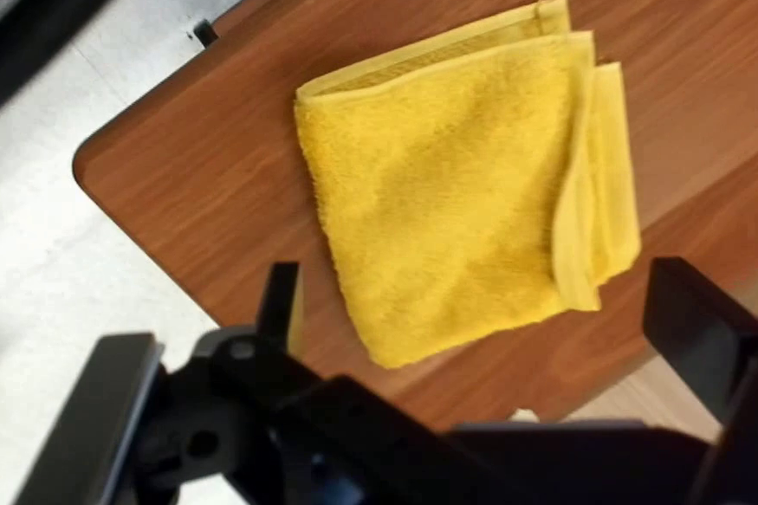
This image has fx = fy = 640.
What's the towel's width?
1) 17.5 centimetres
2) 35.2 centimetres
1
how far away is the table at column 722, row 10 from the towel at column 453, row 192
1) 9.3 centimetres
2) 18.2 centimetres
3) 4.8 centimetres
2
